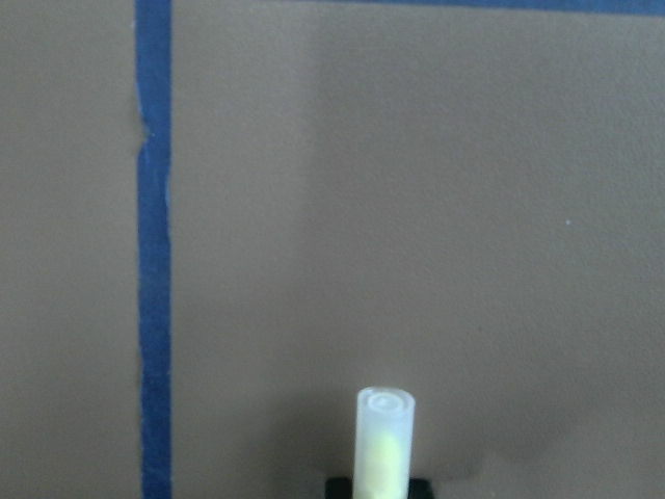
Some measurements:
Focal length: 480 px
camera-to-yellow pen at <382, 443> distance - 134 millimetres
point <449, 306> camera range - 139 millimetres
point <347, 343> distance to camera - 143 millimetres
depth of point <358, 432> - 138 millimetres
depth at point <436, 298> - 139 millimetres
